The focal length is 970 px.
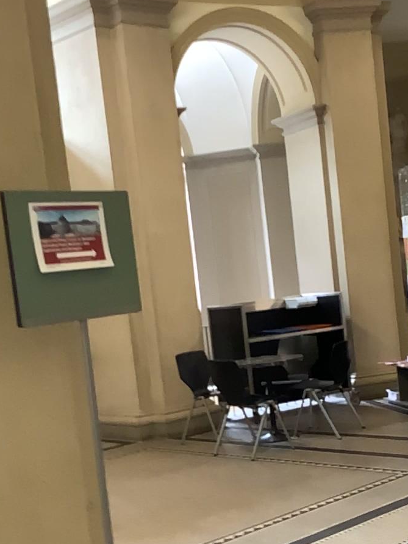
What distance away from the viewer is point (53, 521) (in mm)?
3228

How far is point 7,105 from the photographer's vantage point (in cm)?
335

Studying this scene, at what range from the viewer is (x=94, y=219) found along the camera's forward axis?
308 centimetres

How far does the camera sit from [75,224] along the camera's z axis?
119 inches

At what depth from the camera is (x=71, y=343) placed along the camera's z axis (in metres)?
3.35

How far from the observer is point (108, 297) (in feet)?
10.2
